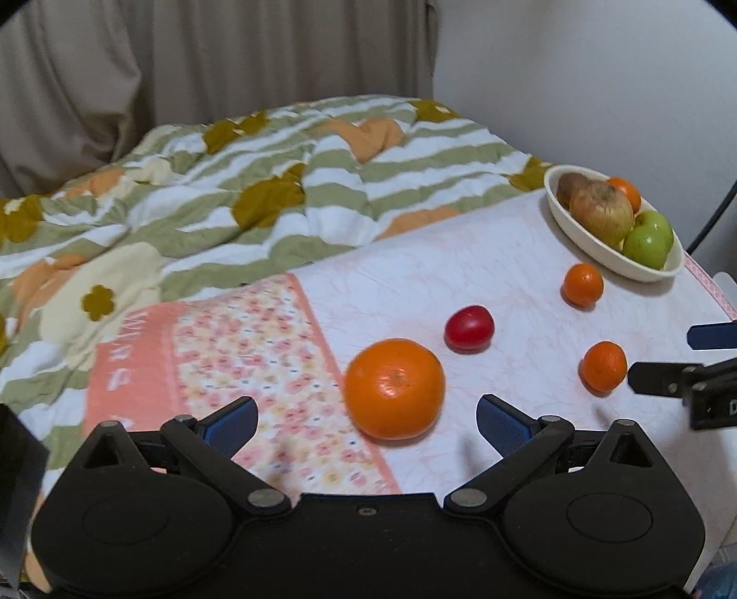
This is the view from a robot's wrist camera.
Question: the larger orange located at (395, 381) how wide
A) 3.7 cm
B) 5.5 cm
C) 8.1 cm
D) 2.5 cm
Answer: B

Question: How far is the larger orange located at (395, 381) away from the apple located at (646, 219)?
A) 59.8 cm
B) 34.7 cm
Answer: B

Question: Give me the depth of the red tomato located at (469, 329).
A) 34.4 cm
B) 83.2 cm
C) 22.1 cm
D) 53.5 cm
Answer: C

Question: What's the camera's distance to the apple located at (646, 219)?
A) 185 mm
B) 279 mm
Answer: B

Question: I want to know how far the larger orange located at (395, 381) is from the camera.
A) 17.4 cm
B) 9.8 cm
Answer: A

